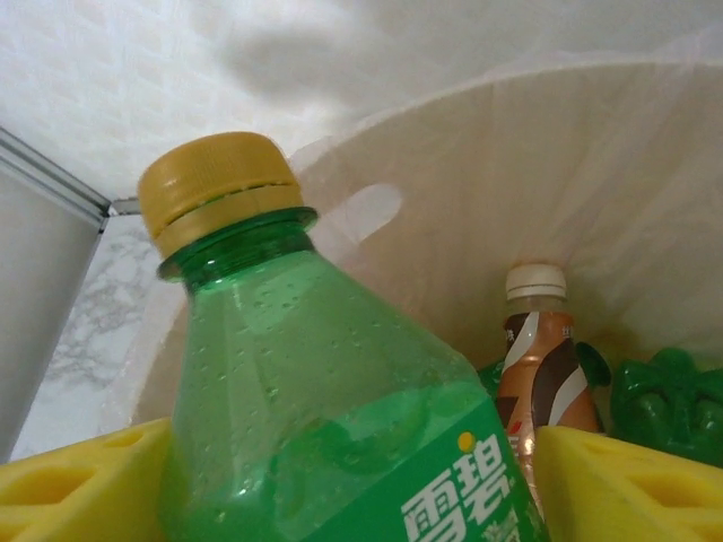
**Question:** For which would a laser rangefinder at the camera measure a shorter light flight time: the white cap at (536, 279) or the yellow cap at (221, 180)?
**Answer:** The yellow cap

**Question:** Suppose the white cap at (536, 279) gets carried past the green bottle at (330, 422) to its far side. Would it go right or left across the image?
**Answer:** Left

**Question:** To centre the yellow cap at (221, 180) in the shot, which way should the camera pan, right or left?
**Answer:** Left

**Question:** If the image is covered over from the top downward, is the yellow cap at (221, 180) hidden before the white cap at (536, 279)?
**Answer:** Yes

**Question:** Would the white cap at (536, 279) need a longer hook than the yellow cap at (221, 180) to pull it in to the camera?
**Answer:** Yes

**Question:** Suppose I mirror this picture across its horizontal axis. Would the yellow cap at (221, 180) then appear on the right or left?
**Answer:** Left

